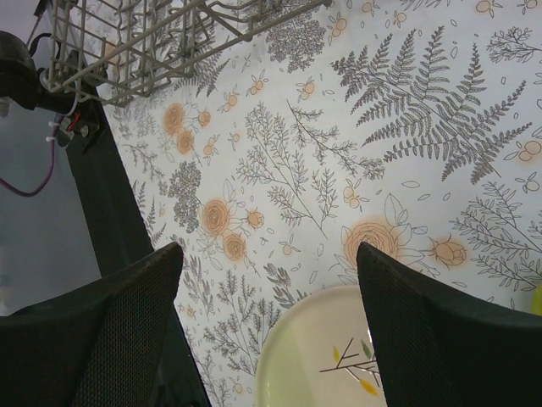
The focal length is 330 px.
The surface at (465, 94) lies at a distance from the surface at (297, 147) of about 138 mm.
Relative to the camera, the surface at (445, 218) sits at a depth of 233 mm.
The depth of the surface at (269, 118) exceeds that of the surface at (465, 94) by 97 mm.
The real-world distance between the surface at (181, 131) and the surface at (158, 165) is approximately 56 mm.
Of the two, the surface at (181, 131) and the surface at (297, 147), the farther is the surface at (181, 131).
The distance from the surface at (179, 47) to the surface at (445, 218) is 362 mm.
